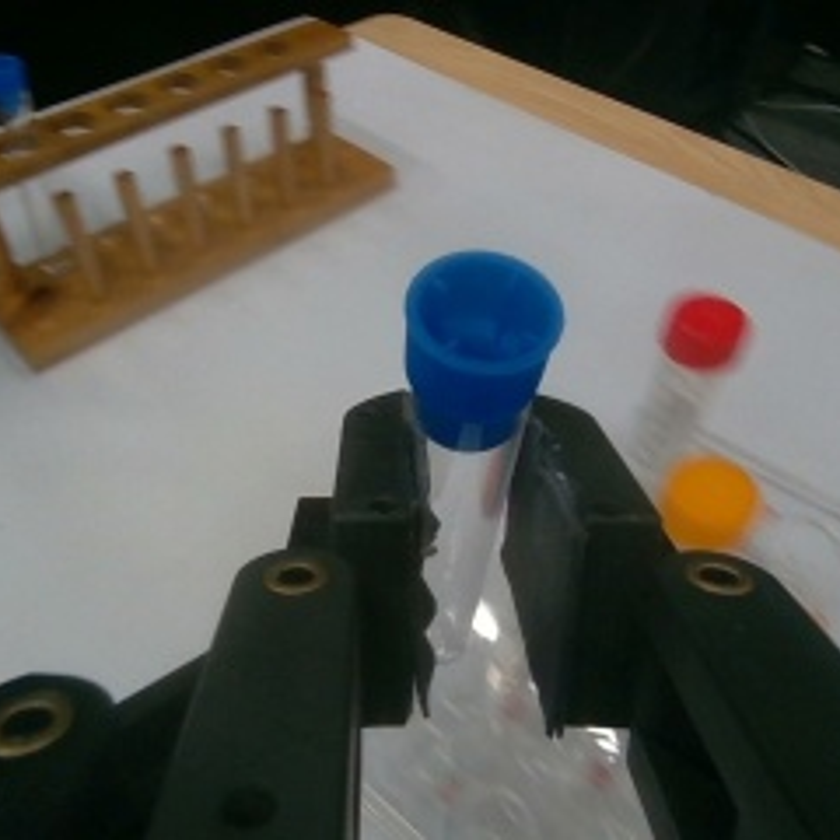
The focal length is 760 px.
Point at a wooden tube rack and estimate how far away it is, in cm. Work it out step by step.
Position in the image: (61, 299)
Edge pixels: (121, 90), (215, 277)
Apparent span = √((215 - 121)² + (277 - 90)²) = 209 px
True span ≈ 10.3 cm
Distance from the camera = focal length · true span / apparent span = 760 · 10.3 / 209 = 37.5 cm
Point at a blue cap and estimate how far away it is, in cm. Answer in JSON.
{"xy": [484, 306], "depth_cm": 6.8}
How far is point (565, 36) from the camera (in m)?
1.489
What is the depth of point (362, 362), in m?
0.371
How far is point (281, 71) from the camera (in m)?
0.408
